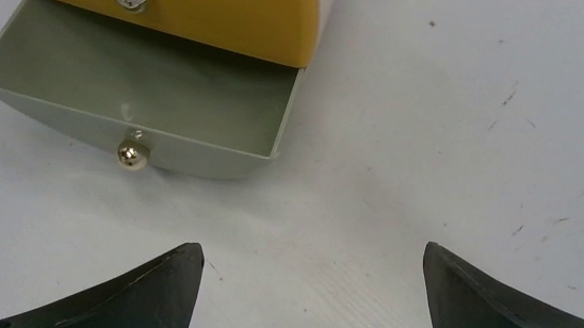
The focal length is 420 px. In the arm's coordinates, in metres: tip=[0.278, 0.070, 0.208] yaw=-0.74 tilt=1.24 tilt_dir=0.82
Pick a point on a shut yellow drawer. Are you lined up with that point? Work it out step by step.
Shut yellow drawer: pixel (203, 0)
Going straight down, the gripper lands at: (308, 313)
Error right in the image ≈ -0.071 m
Error up in the image ≈ 0.172 m
Image right, in the arm's axes = (cos(yaw), sin(yaw)) = (cos(-0.74), sin(-0.74)) = (0.738, -0.674)
Image up, in the arm's axes = (-sin(yaw), cos(yaw)) = (0.674, 0.738)
Move = error right × image right + error up × image up = -0.071 × (0.738, -0.674) + 0.172 × (0.674, 0.738) = (0.064, 0.175) m
Target = tip + move = (0.278, 0.070) + (0.064, 0.175) = (0.342, 0.245) m
Length of the move = √(0.064² + 0.175²) = 0.186 m
Lined up (within 0.02 m)? 0.186 ≥ 0.02, so no
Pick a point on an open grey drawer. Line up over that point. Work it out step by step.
Open grey drawer: pixel (149, 85)
Going straight down, the gripper lands at: (308, 313)
Error right in the image ≈ -0.146 m
Error up in the image ≈ 0.190 m
Image right, in the arm's axes = (cos(yaw), sin(yaw)) = (cos(-0.74), sin(-0.74)) = (0.738, -0.674)
Image up, in the arm's axes = (-sin(yaw), cos(yaw)) = (0.674, 0.738)
Move = error right × image right + error up × image up = -0.146 × (0.738, -0.674) + 0.190 × (0.674, 0.738) = (0.020, 0.239) m
Target = tip + move = (0.278, 0.070) + (0.020, 0.239) = (0.298, 0.309) m
Length of the move = √(0.020² + 0.239²) = 0.240 m
Lined up before the move (within 0.02 m)? 0.240 ≥ 0.02, so no
